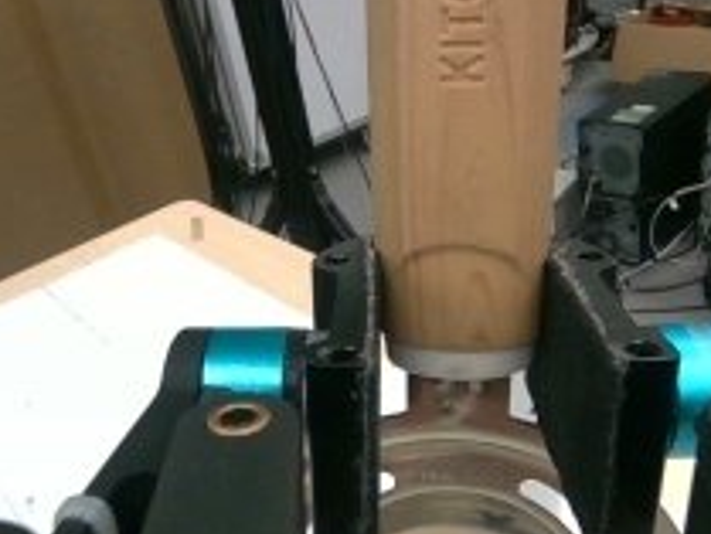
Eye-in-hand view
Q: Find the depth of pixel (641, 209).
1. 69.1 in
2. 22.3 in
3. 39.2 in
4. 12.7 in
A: 1
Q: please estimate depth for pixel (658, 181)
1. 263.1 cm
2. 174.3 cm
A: 2
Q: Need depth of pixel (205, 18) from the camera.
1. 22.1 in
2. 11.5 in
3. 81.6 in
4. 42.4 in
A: 3
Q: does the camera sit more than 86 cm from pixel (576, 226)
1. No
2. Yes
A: 2
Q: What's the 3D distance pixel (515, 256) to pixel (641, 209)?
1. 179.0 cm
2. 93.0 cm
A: 1
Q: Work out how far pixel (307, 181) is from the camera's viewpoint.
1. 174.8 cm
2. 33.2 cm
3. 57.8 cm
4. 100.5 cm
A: 1
